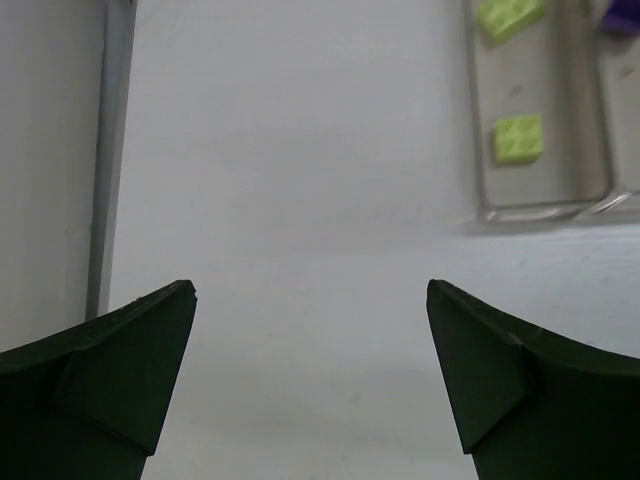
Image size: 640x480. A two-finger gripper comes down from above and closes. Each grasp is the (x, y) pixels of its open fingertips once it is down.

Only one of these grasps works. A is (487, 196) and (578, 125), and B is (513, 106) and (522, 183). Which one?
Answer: B

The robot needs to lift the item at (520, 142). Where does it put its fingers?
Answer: [[479, 148], [551, 140]]

